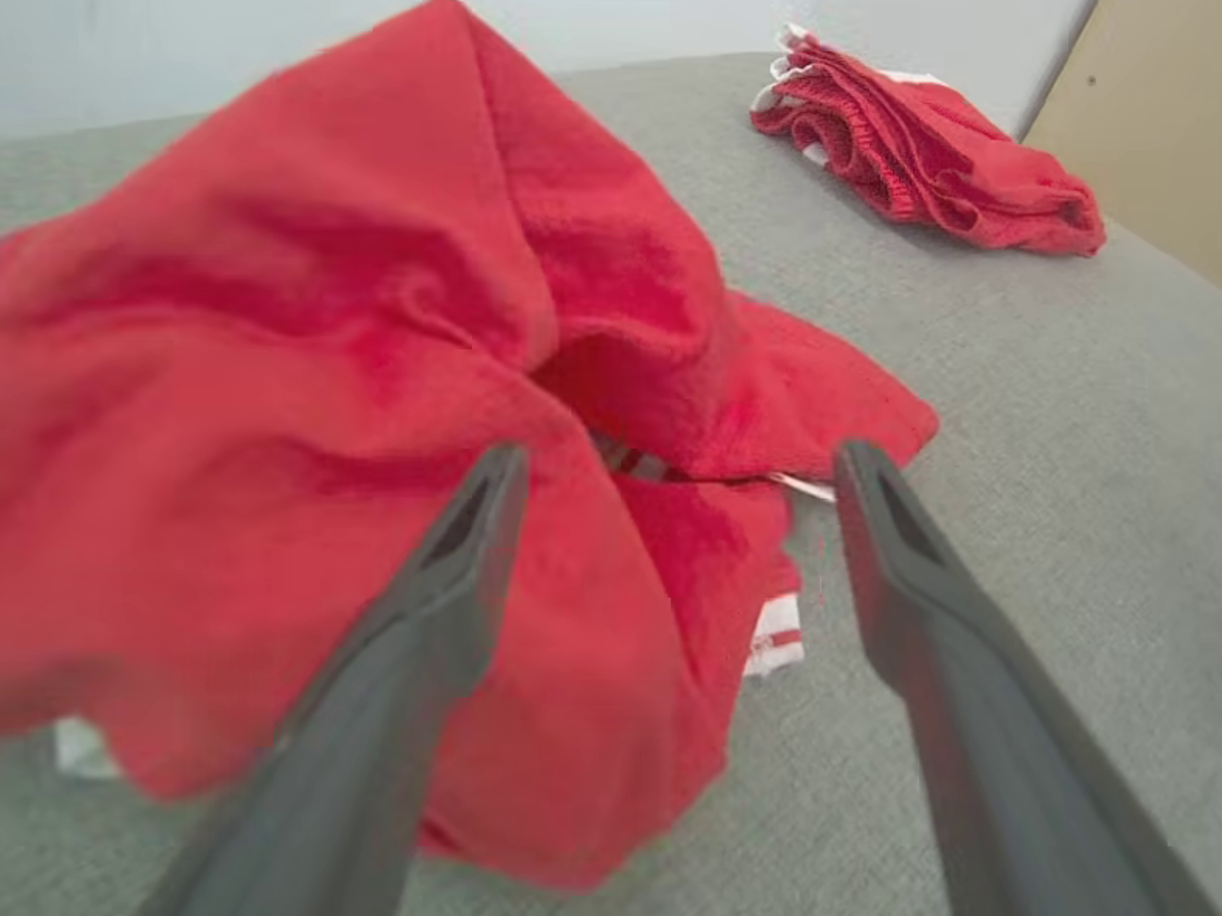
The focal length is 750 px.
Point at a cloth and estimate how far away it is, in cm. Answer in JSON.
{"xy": [881, 126], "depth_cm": 36.0}
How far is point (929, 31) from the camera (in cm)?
91.6
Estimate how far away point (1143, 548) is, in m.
0.269
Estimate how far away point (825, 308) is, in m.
0.304
